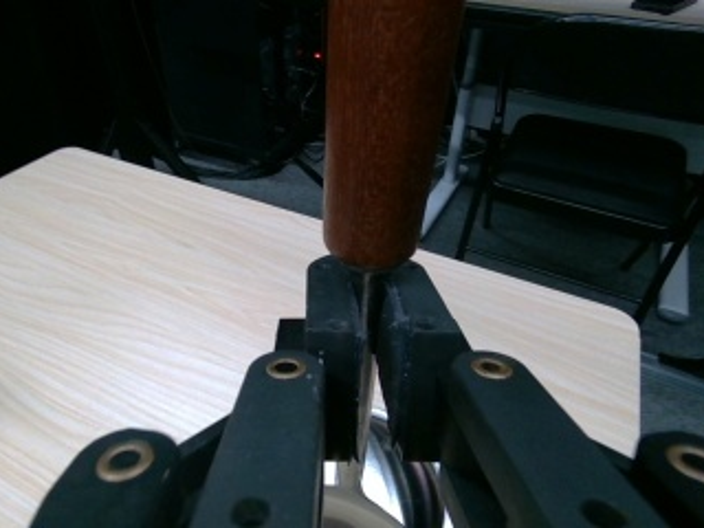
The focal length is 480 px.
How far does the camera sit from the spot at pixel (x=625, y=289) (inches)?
55.6 in.
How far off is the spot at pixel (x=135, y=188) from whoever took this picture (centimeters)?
62.1 cm.
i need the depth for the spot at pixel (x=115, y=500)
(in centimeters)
5.0 cm.
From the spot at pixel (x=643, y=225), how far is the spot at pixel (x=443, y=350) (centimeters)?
108.2 cm.
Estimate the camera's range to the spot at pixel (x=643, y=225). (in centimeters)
99.5 cm.
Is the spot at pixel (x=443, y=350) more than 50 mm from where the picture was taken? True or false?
True.
